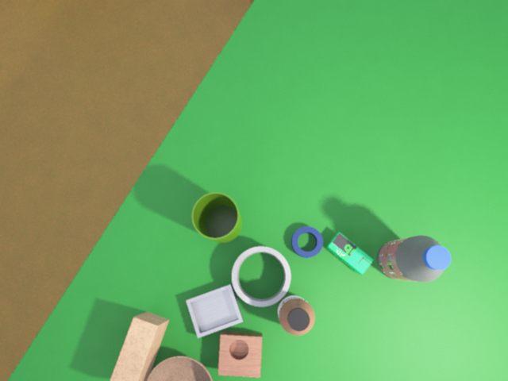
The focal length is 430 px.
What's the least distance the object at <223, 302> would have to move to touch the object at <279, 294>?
about 0.5 cm
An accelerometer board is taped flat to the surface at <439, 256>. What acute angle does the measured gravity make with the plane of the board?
about 90 deg
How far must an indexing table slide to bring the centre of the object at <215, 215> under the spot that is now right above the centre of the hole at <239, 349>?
about 19.9 cm
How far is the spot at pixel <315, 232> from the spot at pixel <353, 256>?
about 7.2 cm
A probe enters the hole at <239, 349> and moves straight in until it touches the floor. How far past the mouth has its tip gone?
about 2.6 cm
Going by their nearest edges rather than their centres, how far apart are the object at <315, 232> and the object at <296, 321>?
about 6.3 cm
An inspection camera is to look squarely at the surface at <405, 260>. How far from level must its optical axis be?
about 28 deg
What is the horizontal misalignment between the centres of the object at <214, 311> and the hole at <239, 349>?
about 6.9 cm
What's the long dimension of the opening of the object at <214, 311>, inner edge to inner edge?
about 6.4 cm
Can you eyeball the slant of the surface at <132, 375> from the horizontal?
about 0 deg
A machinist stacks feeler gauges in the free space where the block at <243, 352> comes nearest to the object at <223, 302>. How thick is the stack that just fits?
about 0.5 cm
